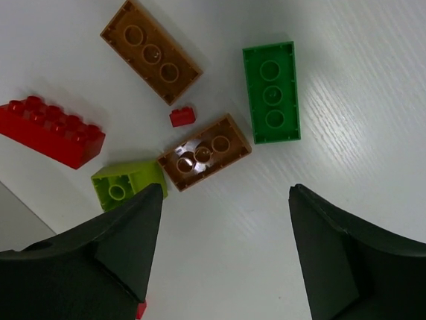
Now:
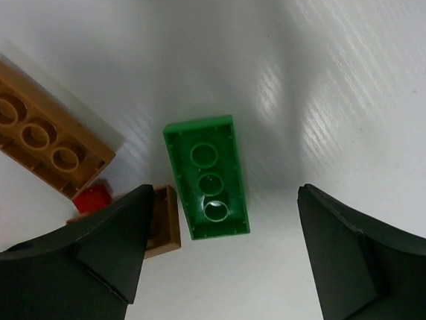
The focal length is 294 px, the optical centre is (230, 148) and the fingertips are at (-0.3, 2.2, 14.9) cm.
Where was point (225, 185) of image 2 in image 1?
[284, 97]
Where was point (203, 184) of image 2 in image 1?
[267, 95]
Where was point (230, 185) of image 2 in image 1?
[288, 96]
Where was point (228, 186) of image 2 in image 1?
[286, 98]
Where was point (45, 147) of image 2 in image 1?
[157, 62]
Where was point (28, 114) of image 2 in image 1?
[150, 36]
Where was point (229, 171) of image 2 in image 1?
[288, 85]
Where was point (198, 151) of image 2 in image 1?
[266, 66]
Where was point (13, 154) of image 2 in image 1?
[135, 67]
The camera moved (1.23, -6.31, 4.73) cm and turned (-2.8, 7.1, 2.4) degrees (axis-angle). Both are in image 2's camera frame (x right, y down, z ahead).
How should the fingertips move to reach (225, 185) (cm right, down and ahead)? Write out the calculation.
In image 1: (284, 97)
Lens distortion: small
With the camera's turn undone = (284, 97) rotated by (2.8, -7.1, -2.4) degrees = (245, 81)
Disparity in y = 81 − 185 = -104 px
Pixels from centre = 81 − 148 = -67 px
Depth = (focal length × move down − pixels from centre × move ahead) / disparity = (294 × (-6.31) − (-67) × 4.73) / (-104) = (-1855.14 − (-316.91)) / (-104) = -1538.23 / (-104) = 14.8 cm
Right of the camera = (x − centre x) × depth / focal length = (225 − 230) × 14.8 / 294 = -0.3 cm
Down from the camera = (y − centre y) × depth / focal length = (185 − 148) × 14.8 / 294 = 1.9 cm
From the fingertips = (right, down, depth) − fingertips = (-0.3, 1.9, 14.8) − (-0.3, 2.2, 14.9) = (0.0, -0.3, -0.1) cm
Between the fingers? yes
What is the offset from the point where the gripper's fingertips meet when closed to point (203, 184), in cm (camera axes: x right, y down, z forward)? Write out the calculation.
In image 1: (267, 95)
Lens distortion: small
With the camera's turn undone = (267, 95) rotated by (2.8, -7.1, -2.4) degrees = (228, 80)
Disparity in y = 80 − 184 = -104 px
Pixels from centre = 80 − 148 = -68 px
Depth = (focal length × move down − pixels from centre × move ahead) / disparity = (294 × (-6.31) − (-68) × 4.73) / (-104) = (-1855.14 − (-321.64)) / (-104) = -1533.5 / (-104) = 14.7 cm
Right of the camera = (x − centre x) × depth / focal length = (203 − 230) × 14.7 / 294 = -1.3 cm
Down from the camera = (y − centre y) × depth / focal length = (184 − 148) × 14.7 / 294 = 1.8 cm
From the fingertips = (right, down, depth) − fingertips = (-1.3, 1.8, 14.7) − (-0.3, 2.2, 14.9) = (-1.0, -0.4, -0.2) cm
Between the fingers? yes
